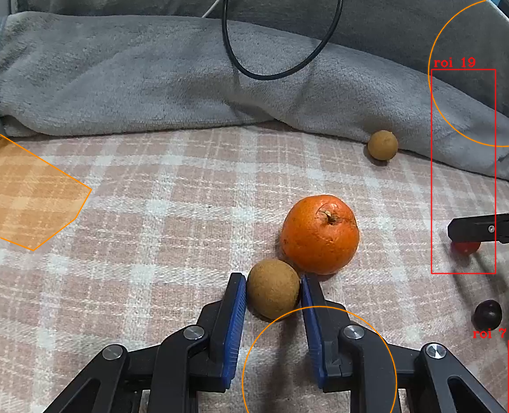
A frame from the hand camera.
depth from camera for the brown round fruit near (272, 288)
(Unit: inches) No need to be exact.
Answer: 4
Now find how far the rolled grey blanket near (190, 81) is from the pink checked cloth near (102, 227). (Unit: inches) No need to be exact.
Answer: 4
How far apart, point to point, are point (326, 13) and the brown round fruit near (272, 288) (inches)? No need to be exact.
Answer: 8
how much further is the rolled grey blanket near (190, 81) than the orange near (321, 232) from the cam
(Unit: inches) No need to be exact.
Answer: 2
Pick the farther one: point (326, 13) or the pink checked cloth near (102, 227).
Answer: point (326, 13)
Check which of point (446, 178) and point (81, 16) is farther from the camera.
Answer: point (446, 178)
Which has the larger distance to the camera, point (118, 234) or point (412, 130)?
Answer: point (412, 130)
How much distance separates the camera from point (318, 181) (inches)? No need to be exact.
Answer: 7
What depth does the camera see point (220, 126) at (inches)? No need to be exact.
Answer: 8
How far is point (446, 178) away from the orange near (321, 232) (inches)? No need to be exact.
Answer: 8
